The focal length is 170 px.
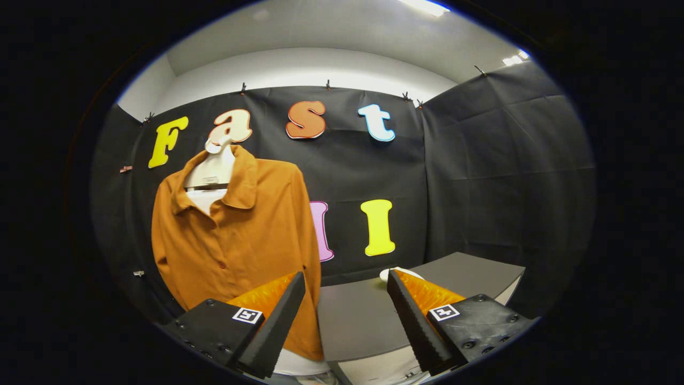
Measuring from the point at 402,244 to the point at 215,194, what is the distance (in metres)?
0.913

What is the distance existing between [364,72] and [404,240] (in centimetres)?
139.5

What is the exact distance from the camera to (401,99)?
3.352 ft

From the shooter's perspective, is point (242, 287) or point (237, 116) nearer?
point (242, 287)

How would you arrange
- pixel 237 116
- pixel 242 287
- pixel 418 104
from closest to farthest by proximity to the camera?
pixel 242 287 → pixel 237 116 → pixel 418 104

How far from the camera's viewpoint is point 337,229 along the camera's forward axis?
799 mm

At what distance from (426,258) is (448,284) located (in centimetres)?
73.4

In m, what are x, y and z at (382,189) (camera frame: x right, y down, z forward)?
(0.190, -0.060, 0.895)

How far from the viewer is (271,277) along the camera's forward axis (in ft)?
0.941

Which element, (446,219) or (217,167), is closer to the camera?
(217,167)

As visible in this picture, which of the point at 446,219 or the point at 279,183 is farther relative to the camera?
the point at 446,219

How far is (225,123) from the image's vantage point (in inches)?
25.55

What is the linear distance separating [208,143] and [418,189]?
102.3 centimetres

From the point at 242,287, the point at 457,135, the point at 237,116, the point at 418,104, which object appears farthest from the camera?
the point at 418,104

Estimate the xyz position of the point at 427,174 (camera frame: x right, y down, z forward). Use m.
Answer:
(0.518, -0.182, 1.011)

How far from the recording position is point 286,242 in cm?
31.5

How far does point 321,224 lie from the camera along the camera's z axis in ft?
2.540

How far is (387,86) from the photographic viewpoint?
1032 mm

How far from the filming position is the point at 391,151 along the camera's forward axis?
0.935 meters

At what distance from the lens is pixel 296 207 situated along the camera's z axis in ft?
1.152

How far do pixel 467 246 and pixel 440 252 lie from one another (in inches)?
7.36

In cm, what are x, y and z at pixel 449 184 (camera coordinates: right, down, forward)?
(62.5, -10.7, 92.5)

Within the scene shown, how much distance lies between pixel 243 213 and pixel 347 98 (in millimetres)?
944
